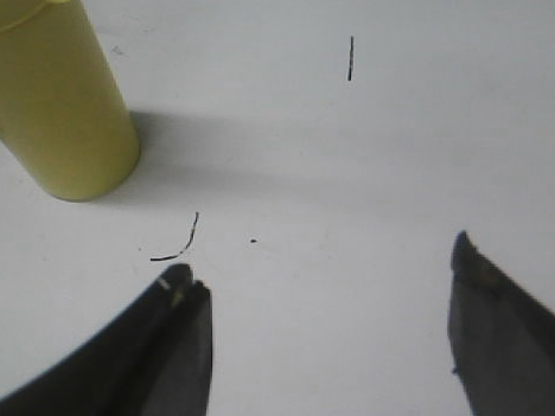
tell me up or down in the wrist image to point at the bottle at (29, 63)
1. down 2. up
2
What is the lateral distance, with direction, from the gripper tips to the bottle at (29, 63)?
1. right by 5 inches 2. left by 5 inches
2
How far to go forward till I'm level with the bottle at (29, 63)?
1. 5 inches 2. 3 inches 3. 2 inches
1
